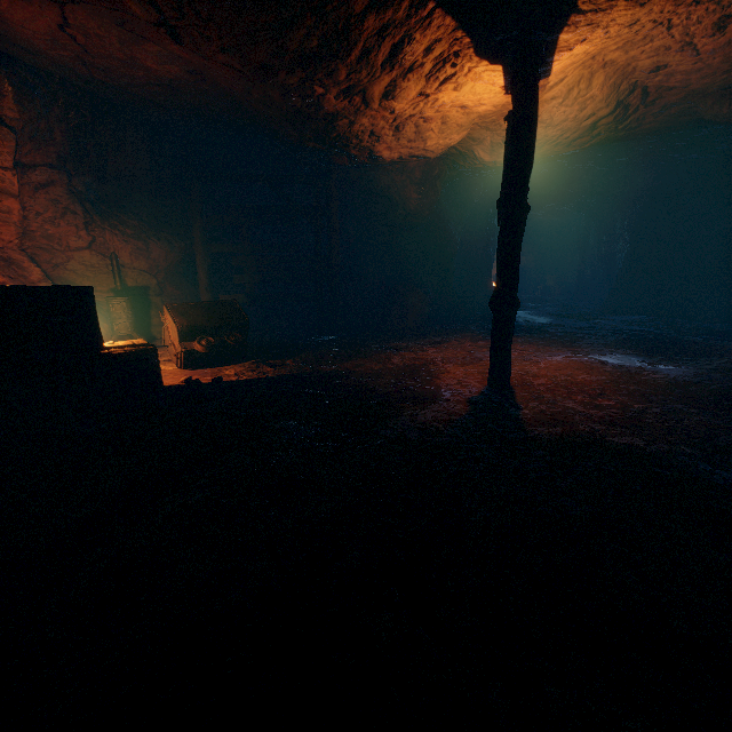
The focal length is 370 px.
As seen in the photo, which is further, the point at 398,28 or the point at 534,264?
the point at 534,264

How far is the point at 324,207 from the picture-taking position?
999 cm

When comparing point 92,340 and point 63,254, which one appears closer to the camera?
point 92,340

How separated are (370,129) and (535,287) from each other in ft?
63.7

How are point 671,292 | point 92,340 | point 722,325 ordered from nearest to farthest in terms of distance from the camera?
point 92,340
point 722,325
point 671,292

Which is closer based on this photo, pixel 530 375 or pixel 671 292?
pixel 530 375

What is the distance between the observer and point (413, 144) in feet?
26.1

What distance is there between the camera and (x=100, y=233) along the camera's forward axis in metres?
8.52

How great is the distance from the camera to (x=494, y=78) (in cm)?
593

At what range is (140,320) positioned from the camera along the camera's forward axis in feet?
31.5

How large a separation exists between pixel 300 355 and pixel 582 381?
547 cm

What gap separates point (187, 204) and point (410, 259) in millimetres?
6929

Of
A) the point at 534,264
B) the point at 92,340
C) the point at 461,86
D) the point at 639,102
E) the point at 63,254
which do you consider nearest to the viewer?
the point at 92,340

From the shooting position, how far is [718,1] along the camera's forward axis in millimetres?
4871

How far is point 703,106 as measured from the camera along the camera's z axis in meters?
7.27

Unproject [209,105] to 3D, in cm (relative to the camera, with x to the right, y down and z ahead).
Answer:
(-307, -511, 719)

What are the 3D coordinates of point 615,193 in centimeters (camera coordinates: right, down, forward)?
(927, -638, 1357)

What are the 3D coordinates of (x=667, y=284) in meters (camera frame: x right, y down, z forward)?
(11.01, -2.99, 13.38)

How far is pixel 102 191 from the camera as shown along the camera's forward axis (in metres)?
8.84

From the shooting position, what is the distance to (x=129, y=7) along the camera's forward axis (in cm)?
392

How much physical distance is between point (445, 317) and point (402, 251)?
2.89 metres

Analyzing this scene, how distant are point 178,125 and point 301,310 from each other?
5.54m

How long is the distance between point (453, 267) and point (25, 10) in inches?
467
